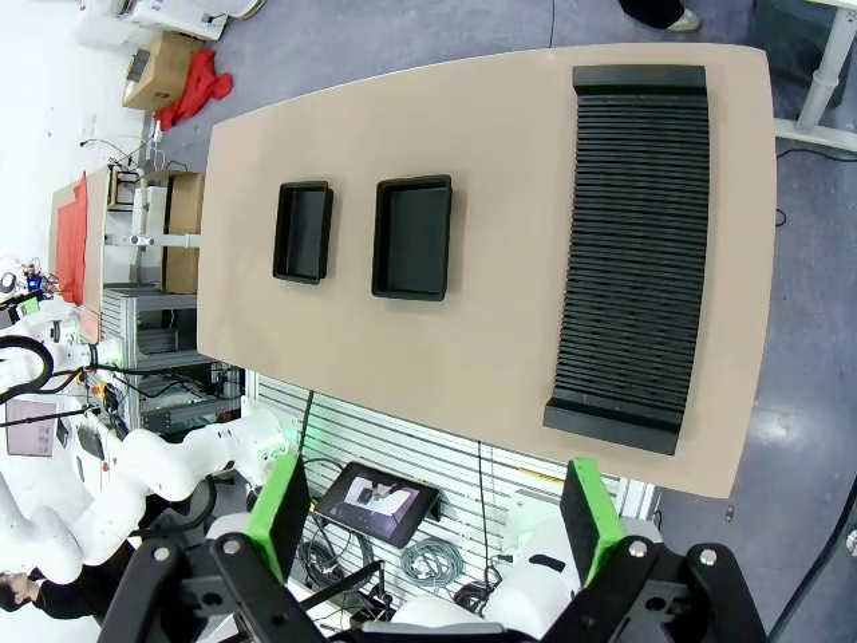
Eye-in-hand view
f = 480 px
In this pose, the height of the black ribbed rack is 4.8 cm.
